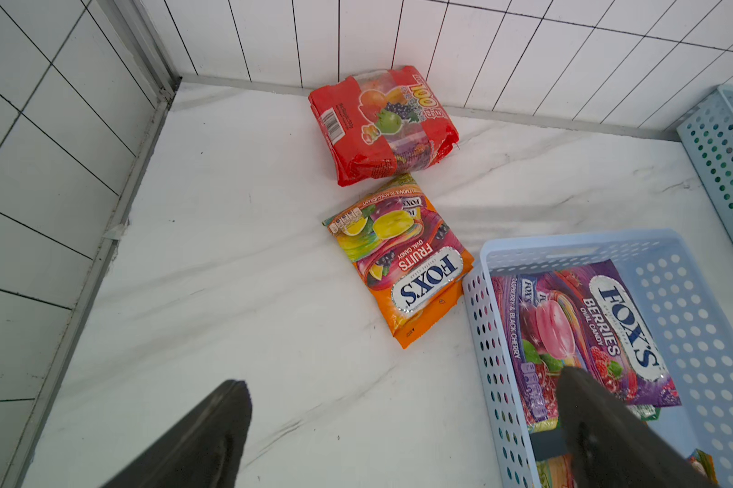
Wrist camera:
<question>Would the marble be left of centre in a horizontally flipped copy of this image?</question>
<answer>no</answer>
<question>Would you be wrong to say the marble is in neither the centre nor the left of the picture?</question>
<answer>yes</answer>
